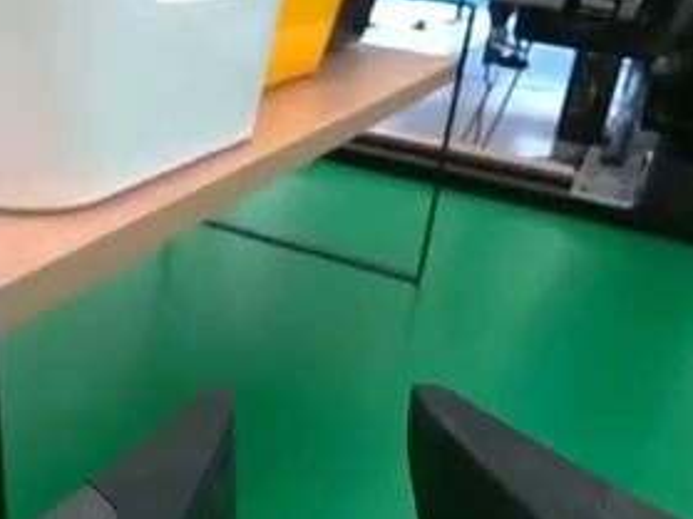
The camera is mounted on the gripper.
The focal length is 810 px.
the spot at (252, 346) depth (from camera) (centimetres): 47
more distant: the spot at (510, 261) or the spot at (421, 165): spot at (421, 165)
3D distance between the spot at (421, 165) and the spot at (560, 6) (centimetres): 26
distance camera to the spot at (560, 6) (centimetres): 55
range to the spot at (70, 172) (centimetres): 20
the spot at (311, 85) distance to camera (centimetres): 39
